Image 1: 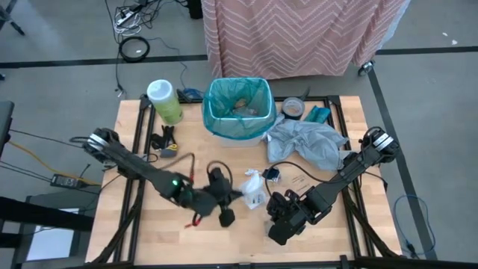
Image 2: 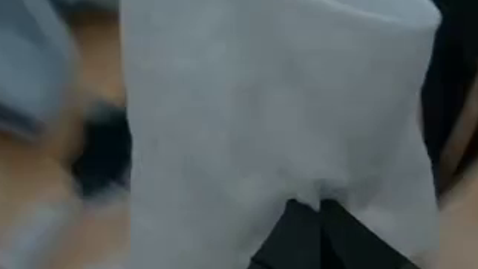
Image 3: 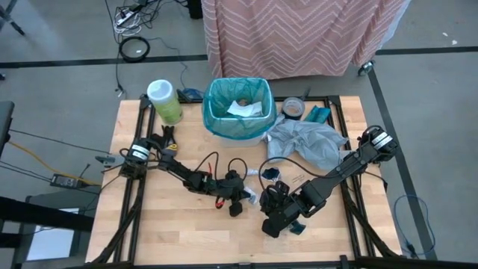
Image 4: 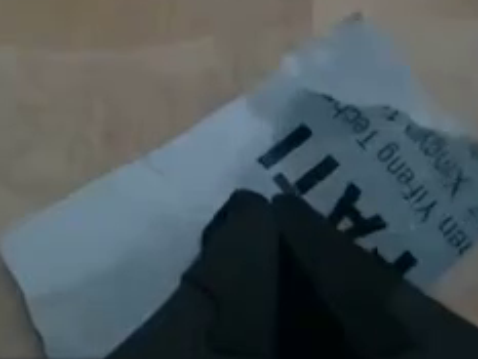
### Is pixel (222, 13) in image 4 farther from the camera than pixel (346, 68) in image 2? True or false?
true

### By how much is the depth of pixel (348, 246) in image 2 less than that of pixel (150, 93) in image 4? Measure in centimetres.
4.3 centimeters

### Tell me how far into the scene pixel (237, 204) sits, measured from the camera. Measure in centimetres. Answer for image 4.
11.1 centimeters

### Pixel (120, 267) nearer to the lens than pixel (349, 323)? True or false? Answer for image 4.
false

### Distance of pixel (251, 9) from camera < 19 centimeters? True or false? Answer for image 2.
true

